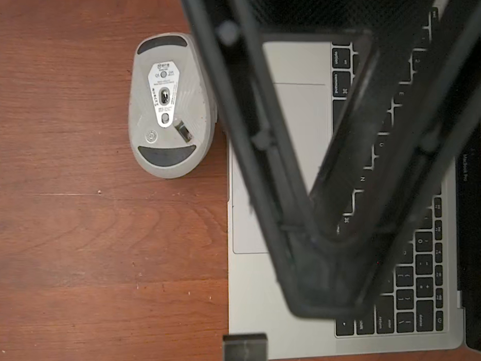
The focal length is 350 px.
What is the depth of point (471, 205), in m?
0.305
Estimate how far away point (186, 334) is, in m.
0.299
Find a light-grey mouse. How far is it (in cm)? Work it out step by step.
Location: (173, 104)
Edge pixels: (172, 33), (172, 177)
Apparent span = 177 − 33 = 144 px
True span ≈ 10.1 cm
Depth = focal length × true span ÷ apparent span = 350 × 10.1 ÷ 144 = 24.5 cm
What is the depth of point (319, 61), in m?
0.301
